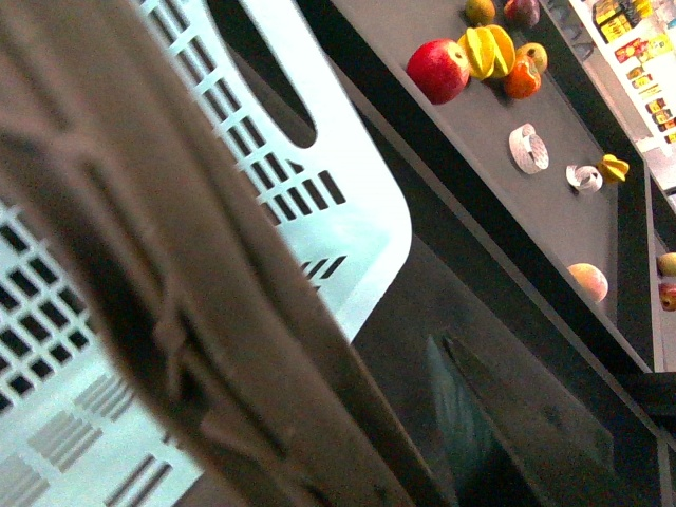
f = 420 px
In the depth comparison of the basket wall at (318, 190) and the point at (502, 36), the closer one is the basket wall at (318, 190).
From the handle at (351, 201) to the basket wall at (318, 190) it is 0.023 m.
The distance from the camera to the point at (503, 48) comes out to 0.838 m.
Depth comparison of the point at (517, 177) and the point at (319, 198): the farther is the point at (517, 177).
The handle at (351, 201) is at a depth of 0.264 m.
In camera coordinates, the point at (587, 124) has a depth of 1.190 m.
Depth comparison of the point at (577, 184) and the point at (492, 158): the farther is the point at (577, 184).
